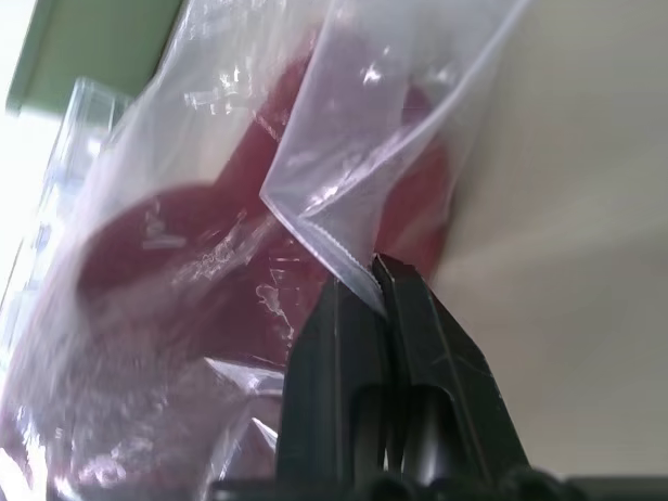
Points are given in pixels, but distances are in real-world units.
Tell me how far it is between the spot at (328, 290) and the spot at (415, 296).
Answer:
0.6 in.
camera-to-spot at (36, 46) minus camera-to-spot at (358, 328)?
A. 3.3 in B. 5.4 in C. 15.0 in D. 9.0 in
Answer:
C. 15.0 in
Would you say the spot at (328, 290) lies more than 4.4 in from where the camera is?
A. Yes B. No
Answer:
B. No
